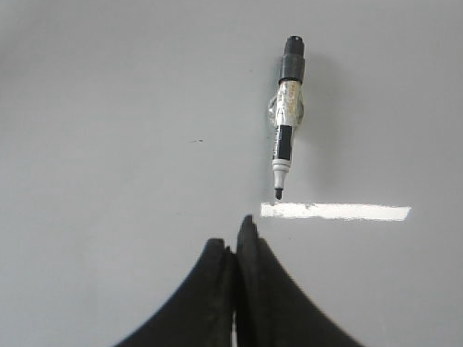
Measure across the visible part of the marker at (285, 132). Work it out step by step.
Real size: about 12.8 cm
Edges: (284, 189), (287, 39)
Size in pixels = sqrt((287 - 284)^2 + (189 - 39)^2) = 150 px
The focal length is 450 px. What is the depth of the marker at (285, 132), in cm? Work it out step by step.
Distance from the camera = focal length * real size / size in pixels = 450 * 12.8 / 150 = 38.4 cm
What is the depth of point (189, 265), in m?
0.359
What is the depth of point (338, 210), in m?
0.369
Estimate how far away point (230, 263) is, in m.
0.117
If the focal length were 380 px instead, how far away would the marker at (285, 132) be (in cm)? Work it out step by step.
Distance from the camera = focal length * real size / size in pixels = 380 * 12.8 / 150 = 32.4 cm
